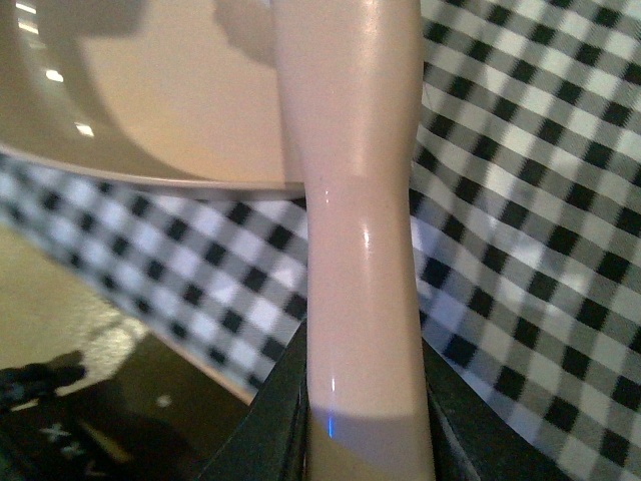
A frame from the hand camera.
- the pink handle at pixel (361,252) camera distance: 7.9 cm
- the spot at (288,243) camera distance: 17.7 cm
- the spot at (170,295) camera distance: 17.8 cm
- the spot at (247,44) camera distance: 18.6 cm
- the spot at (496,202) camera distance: 17.2 cm
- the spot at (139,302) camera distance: 17.9 cm
